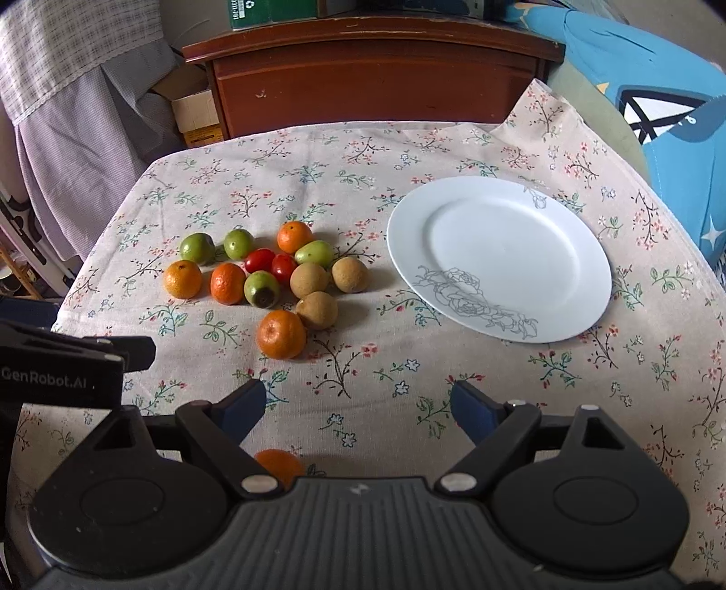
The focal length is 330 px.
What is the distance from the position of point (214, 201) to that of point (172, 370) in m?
0.212

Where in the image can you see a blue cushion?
(658, 90)

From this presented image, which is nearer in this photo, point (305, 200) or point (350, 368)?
point (350, 368)

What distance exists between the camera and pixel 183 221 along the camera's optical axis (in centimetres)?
33.1

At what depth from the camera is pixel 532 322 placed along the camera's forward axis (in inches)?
8.55

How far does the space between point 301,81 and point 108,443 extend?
0.446m

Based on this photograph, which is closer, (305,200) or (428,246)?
(428,246)

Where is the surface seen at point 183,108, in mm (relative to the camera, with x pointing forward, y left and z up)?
(487, 324, 364)

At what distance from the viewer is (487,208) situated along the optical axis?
31.0 cm

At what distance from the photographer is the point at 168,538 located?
0.037 meters

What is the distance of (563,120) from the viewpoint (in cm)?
32.0

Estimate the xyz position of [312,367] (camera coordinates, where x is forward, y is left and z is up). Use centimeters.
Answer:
(22.1, 3.1, -4.1)

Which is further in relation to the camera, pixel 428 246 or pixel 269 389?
pixel 428 246

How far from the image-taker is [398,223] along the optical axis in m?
0.286

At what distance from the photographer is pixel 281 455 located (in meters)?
0.164

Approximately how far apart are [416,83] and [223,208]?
11.48 inches

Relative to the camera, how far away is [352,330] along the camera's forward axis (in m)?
0.238

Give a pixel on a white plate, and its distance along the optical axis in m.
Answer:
[499,254], 0.272 m

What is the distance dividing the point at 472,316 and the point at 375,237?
0.390 feet
